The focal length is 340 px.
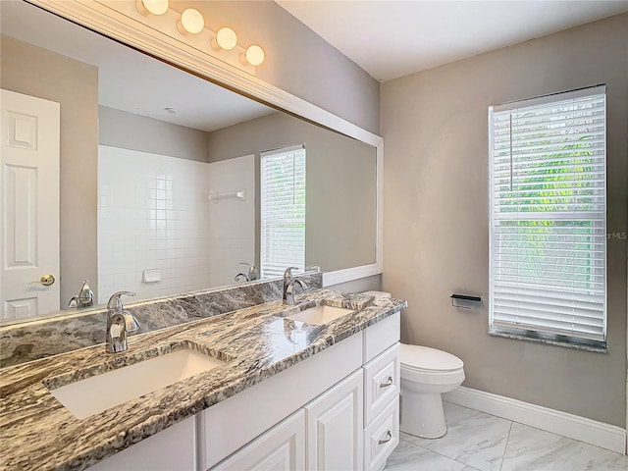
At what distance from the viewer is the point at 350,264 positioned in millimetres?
2428

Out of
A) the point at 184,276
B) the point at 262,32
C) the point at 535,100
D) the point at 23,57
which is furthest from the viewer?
the point at 535,100

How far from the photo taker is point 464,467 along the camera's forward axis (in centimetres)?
178

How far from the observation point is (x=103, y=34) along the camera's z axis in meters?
1.13

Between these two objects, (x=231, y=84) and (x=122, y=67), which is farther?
(x=231, y=84)

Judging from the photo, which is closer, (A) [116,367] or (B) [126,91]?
(A) [116,367]

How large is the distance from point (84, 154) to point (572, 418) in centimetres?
282

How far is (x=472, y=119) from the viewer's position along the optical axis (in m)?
2.32

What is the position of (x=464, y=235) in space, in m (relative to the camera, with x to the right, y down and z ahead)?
(1.05, 0.00, 2.37)

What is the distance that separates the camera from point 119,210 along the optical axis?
1195mm

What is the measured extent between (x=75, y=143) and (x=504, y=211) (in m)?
2.35

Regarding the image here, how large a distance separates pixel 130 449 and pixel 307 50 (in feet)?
6.65

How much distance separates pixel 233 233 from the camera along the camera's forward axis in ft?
5.34

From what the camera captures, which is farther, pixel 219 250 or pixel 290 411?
pixel 219 250

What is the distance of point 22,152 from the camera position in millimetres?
963

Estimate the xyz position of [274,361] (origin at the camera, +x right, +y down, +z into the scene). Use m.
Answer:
(-0.12, 0.37, 0.98)

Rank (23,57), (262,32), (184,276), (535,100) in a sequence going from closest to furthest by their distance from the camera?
1. (23,57)
2. (184,276)
3. (262,32)
4. (535,100)

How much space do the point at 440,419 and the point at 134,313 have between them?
1841 millimetres

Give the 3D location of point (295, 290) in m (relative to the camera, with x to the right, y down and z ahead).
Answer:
(-0.10, 0.32, 1.94)

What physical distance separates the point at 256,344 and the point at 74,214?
2.36ft

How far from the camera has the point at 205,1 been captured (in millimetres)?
1413

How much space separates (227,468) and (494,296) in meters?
2.03

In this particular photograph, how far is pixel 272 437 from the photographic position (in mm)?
1003
